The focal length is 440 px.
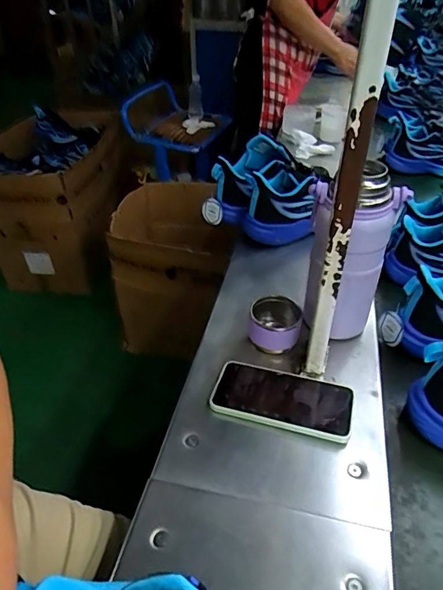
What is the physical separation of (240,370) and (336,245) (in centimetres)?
20.6

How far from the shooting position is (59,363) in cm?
149.0

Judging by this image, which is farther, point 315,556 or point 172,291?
point 172,291

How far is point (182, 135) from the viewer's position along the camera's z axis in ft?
5.36

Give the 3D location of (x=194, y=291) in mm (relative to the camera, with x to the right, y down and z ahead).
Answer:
(-75, -9, 1211)

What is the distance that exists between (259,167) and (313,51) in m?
0.66

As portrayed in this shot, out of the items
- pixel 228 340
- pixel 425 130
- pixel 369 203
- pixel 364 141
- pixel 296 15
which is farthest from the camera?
pixel 296 15

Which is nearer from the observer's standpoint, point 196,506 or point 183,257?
point 196,506

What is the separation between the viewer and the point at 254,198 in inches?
29.20

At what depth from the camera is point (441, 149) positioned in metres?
1.06

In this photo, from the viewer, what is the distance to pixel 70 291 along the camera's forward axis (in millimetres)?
1652

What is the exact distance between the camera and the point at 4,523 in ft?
0.80

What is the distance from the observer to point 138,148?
1832 mm

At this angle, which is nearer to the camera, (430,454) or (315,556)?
(315,556)

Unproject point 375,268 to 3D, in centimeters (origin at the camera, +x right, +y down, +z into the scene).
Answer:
(19.0, -3.3, 53.7)

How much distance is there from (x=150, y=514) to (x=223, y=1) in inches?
71.75

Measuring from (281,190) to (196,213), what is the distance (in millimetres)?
731

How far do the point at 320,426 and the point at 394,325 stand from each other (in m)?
0.21

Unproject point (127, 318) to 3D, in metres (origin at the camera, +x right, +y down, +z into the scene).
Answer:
(-0.309, 0.079, 1.433)

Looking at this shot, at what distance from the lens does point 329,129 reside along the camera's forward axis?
1205 millimetres

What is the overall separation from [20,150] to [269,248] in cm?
132.0

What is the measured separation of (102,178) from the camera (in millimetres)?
1616

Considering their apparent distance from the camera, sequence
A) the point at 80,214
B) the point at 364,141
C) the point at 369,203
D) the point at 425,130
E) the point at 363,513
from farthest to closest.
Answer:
the point at 80,214
the point at 425,130
the point at 369,203
the point at 363,513
the point at 364,141
